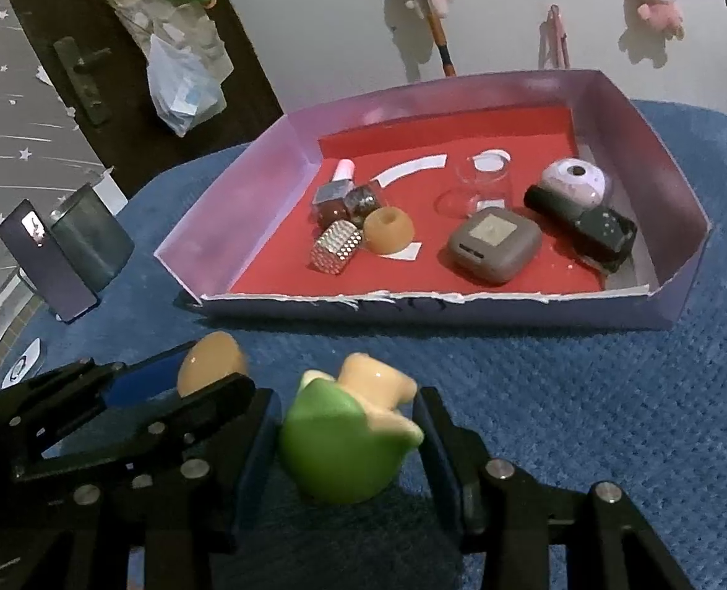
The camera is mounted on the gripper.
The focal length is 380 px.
Operator: nearer the camera? the purple phone at (44, 262) or the spot at (169, 427)
Robot: spot at (169, 427)
Operator: Find the distance between the metal cup at (90, 237) and the camera. I need it in millimeters.
Robot: 368
Operator: From where the camera is, is the spot at (351, 84) the more distant one compared to the spot at (489, 316)? Reply YES or NO.
Robot: YES
Operator: Looking at this photo, what's the depth of the spot at (79, 279) (millimeters)?
Robot: 348
Operator: From this vantage point, how far off is the spot at (352, 449) (millimeters)?
Robot: 94
Operator: How far into the scene is the spot at (142, 305), counting from the camera (millimeters)?
Robot: 329
Operator: Find the distance between the spot at (364, 206) and the camera. I need it in millimeters.
Robot: 275
